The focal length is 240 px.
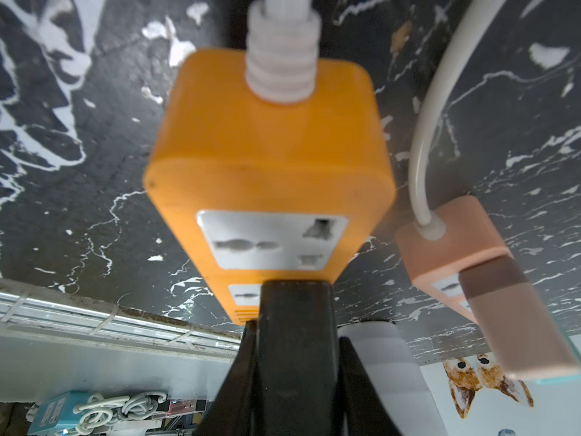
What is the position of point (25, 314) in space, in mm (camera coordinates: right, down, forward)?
(-221, 76, 215)

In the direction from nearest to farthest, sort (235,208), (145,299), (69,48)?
(235,208), (69,48), (145,299)

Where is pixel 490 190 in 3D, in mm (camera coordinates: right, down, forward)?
(109, -14, 128)

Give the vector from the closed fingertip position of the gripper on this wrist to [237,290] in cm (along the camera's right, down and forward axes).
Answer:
(-2.5, -2.3, 0.1)

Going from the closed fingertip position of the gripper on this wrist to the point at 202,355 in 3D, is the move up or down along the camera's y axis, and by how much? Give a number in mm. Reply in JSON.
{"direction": "down", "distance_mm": 125}

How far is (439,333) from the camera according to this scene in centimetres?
36.0

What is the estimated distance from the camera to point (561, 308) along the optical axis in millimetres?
303

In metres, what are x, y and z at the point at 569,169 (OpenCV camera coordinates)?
(0.144, -0.024, 0.119)

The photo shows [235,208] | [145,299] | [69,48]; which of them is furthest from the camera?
[145,299]

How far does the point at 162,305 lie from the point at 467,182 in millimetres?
240

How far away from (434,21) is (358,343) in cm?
27.5

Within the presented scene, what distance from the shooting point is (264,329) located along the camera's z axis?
0.08 meters

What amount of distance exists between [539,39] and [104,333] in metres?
0.37

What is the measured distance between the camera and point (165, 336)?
283 millimetres

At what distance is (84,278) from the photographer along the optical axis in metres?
0.17

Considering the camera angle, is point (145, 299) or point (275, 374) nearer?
point (275, 374)

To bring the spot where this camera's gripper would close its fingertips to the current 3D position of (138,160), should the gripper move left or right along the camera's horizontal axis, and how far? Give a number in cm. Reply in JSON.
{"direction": "left", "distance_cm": 6.7}

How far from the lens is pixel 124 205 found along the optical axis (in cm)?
12.4

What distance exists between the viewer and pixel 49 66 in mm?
77

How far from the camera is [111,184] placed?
0.11 metres

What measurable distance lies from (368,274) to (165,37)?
183mm

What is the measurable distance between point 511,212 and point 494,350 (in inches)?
3.25

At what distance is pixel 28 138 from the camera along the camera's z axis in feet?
0.31

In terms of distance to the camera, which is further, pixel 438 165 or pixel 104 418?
pixel 104 418

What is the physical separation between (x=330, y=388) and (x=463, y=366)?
700 millimetres

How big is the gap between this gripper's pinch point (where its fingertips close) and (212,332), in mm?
224

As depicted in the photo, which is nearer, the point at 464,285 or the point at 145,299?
the point at 464,285
